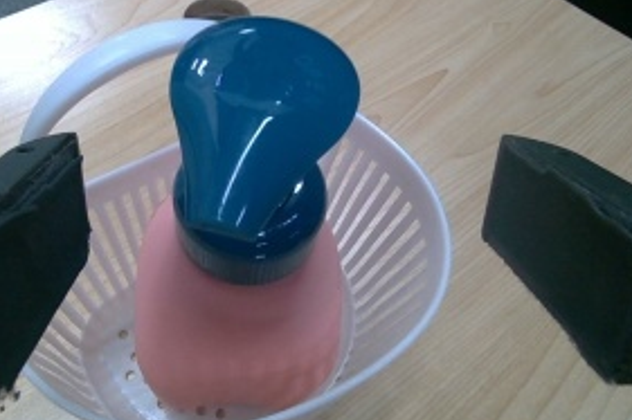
Prompt: With only the camera's flash as light, would the glossy blue flip cap located at (264, 79) receive less flash light than the pink pump bottle located at (237, 320)?
Response: no

Prompt: If the gripper always grabs whichever remaining object is closest to the camera, would it grab the glossy blue flip cap located at (264, 79) earlier than the pink pump bottle located at (237, 320)?
Response: yes

